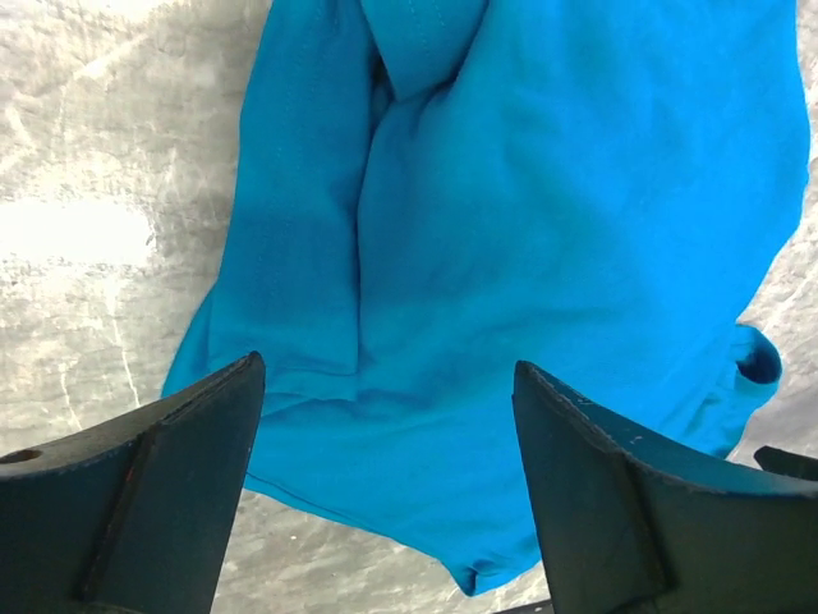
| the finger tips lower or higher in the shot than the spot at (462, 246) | lower |
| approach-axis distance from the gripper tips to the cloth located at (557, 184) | 2.8 inches |
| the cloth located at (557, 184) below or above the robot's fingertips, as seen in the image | above |
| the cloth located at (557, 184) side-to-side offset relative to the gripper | right 2.4 inches |
